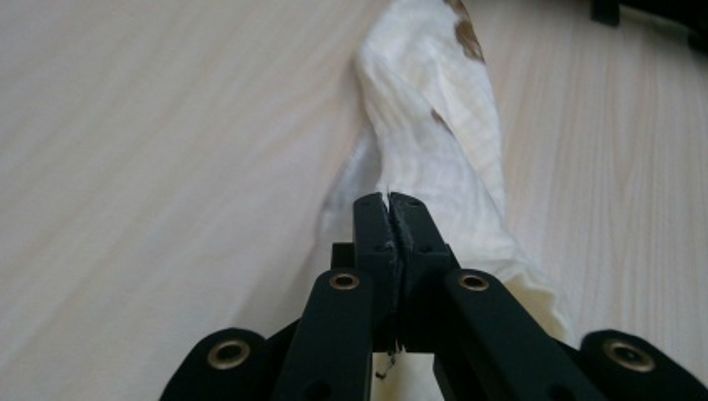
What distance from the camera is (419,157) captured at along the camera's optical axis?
0.595ft

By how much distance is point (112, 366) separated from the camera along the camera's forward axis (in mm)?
135

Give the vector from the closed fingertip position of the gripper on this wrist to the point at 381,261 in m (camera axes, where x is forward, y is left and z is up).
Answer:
(-0.031, 0.004, -0.007)

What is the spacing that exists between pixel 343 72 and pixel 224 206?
11.6 cm

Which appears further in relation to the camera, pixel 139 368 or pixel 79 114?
pixel 79 114

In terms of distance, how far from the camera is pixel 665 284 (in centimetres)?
17.7

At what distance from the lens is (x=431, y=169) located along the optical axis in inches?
7.00

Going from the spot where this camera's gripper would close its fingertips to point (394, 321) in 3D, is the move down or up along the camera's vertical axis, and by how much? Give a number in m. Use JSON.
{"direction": "down", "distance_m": 0.021}

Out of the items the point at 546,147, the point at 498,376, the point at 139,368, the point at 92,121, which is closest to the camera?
the point at 498,376

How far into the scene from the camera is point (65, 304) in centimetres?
14.4

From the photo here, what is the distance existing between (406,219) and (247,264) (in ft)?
0.300

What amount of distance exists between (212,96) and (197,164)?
49mm

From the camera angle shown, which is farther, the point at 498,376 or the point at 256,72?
the point at 256,72

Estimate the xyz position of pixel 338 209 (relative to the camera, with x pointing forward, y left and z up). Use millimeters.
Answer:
(179, 7, -5)

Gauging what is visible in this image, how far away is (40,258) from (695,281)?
30.6 cm

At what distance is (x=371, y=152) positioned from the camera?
0.198 m

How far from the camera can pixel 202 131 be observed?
0.195 metres

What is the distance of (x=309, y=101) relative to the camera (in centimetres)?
21.5

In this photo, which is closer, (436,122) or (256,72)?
(436,122)

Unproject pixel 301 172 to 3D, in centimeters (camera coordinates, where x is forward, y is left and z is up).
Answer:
(18.8, 2.6, 1.4)

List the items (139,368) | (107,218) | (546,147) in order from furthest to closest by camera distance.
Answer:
(546,147)
(107,218)
(139,368)

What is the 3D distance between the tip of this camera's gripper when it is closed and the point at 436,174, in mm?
73

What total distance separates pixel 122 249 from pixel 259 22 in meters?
0.174

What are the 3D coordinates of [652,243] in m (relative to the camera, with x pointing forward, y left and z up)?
(0.189, -0.158, -0.023)

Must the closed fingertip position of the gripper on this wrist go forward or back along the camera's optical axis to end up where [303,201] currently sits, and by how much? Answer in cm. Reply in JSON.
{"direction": "forward", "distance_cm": 6.7}

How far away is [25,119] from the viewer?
0.187 m
